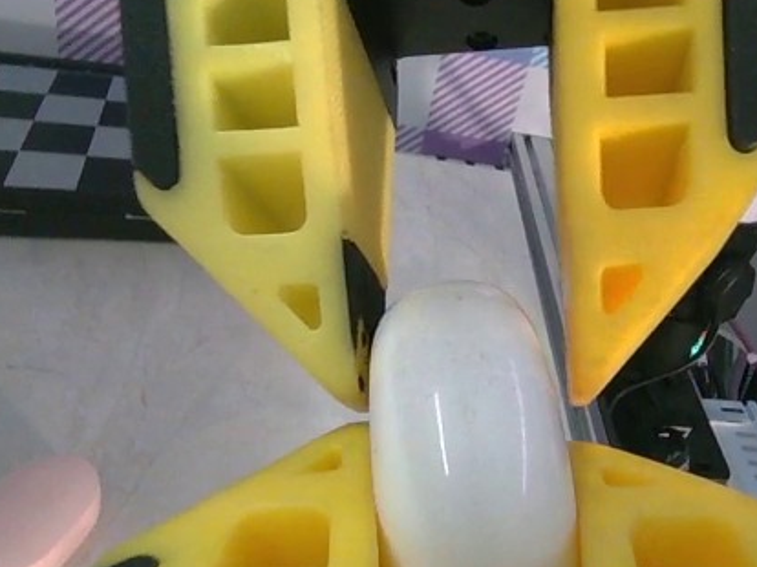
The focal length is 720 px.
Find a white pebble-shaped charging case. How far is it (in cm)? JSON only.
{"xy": [467, 445], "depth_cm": 6.5}
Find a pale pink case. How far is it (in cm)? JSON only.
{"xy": [26, 527], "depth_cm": 29.3}
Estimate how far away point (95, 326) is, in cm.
41.6
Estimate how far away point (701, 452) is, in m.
0.435
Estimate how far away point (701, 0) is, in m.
0.086
